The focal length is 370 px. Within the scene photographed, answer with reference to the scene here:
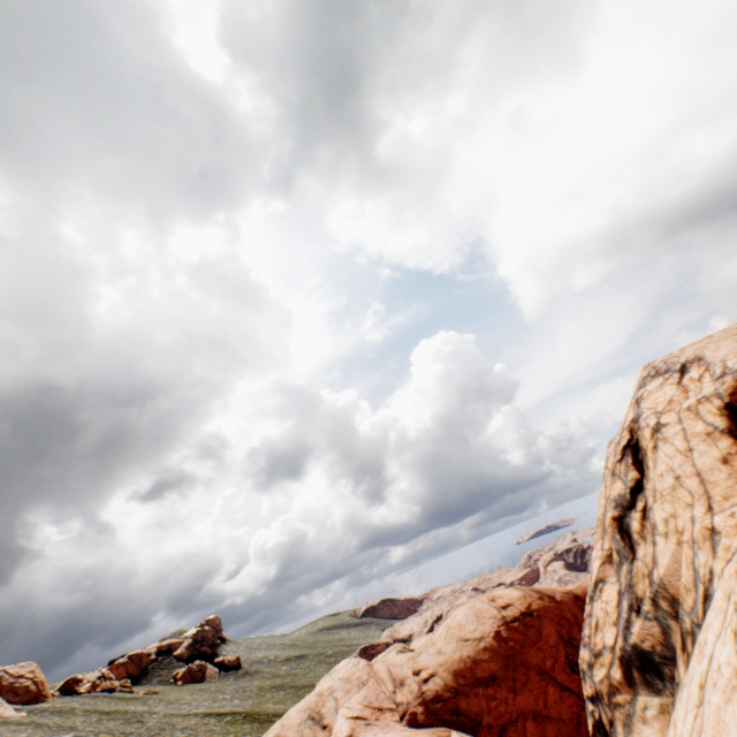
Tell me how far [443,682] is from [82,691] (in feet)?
264

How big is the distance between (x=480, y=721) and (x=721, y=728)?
1164cm

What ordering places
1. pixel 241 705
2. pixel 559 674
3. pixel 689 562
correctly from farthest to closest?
pixel 241 705 > pixel 559 674 > pixel 689 562

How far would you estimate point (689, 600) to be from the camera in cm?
904

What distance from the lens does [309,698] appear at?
18.1 m

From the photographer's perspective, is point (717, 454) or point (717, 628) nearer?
point (717, 628)

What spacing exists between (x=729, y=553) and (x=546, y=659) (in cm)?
1218

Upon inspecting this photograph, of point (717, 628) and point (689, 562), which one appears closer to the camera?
point (717, 628)

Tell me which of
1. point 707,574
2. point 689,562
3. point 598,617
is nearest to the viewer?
point 707,574

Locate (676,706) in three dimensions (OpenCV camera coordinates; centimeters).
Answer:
(721, 791, 862)

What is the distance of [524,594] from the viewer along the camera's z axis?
61.8 feet

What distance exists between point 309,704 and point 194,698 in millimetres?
67213

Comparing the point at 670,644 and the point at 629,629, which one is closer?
the point at 670,644

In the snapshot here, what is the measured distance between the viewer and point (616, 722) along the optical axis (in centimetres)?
1038

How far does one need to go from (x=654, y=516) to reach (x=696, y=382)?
3987 millimetres

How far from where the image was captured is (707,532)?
28.1ft

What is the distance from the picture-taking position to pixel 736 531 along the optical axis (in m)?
7.84

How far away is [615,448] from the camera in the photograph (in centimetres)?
1309

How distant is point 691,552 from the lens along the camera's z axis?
9070mm

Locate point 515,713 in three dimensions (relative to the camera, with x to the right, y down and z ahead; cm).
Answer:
(602, 1414, 1511)

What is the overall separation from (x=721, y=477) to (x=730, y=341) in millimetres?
3851

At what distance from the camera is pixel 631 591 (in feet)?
36.1

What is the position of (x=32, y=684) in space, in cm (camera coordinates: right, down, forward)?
(-4962, 4672, 5447)
